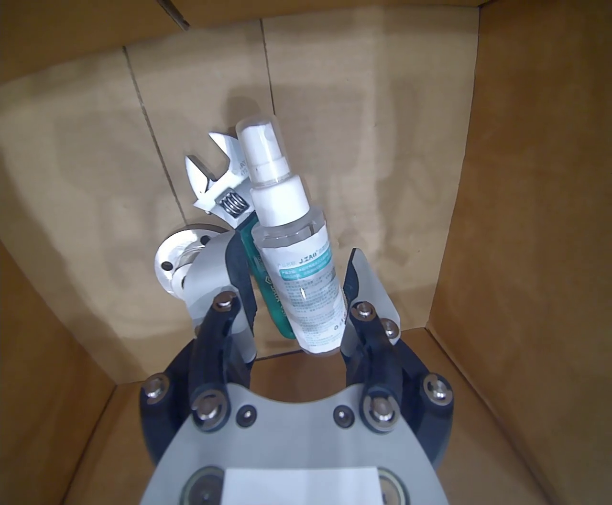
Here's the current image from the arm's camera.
Which is further off, the point at 315,20 or the point at 145,268?
[A] the point at 315,20
[B] the point at 145,268
[B]
Guess how far the adjustable wrench at 224,185 is from the lens.
[A] 11 inches
[B] 5 inches
[C] 3 inches
[D] 7 inches
[B]
Does the spray bottle at 302,268 or the point at 478,311 sit farther from the camera?
[A] the spray bottle at 302,268
[B] the point at 478,311
[B]
What distance is the point at 161,100 from the camera at?
[A] 4 inches
[B] 2 inches
[A]
Give me the range from the camera to the point at 73,324.
[A] 3 inches
[B] 6 inches
[C] 4 inches
[B]
What distance separates the point at 453,366 from the camera?
[A] 28 inches
[B] 7 inches
[C] 14 inches
[D] 57 inches
[B]
Work out how far the point at 226,105 is from the camera's viewpoint.
[A] 4 inches
[B] 2 inches
[C] 1 inch
[A]
